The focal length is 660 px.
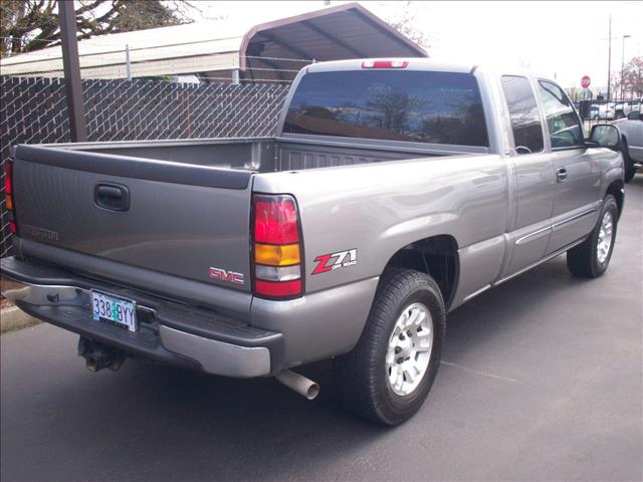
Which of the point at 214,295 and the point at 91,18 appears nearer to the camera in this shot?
the point at 214,295

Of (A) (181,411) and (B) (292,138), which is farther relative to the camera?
(B) (292,138)

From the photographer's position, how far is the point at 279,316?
9.11 feet

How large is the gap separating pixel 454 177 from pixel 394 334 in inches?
38.6

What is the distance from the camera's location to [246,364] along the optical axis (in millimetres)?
2727

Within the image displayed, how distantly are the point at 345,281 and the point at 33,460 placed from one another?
6.12 ft

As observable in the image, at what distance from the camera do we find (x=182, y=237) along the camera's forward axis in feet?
9.74

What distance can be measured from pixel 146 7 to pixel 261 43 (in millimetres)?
7198

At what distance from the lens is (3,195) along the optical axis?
6148 mm

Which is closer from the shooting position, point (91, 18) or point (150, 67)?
point (150, 67)

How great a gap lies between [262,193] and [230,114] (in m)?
6.26

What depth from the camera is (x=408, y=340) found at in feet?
11.9

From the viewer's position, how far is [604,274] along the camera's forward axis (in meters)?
6.67

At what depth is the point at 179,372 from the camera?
4336mm

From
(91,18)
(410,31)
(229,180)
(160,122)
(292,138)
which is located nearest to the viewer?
(229,180)

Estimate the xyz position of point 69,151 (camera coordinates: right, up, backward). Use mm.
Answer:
(-1316, 470, -3426)

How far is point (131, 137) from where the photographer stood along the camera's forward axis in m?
7.40

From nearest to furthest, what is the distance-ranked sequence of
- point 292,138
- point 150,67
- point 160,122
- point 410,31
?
point 292,138
point 160,122
point 150,67
point 410,31

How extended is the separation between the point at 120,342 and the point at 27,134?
400 cm

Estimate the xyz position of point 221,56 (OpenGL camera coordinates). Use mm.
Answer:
(-1863, 3436, -12211)

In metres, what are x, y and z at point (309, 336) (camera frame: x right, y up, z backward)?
(-0.05, -0.43, -2.93)

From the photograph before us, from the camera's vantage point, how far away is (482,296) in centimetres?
593

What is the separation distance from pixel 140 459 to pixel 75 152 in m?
1.60
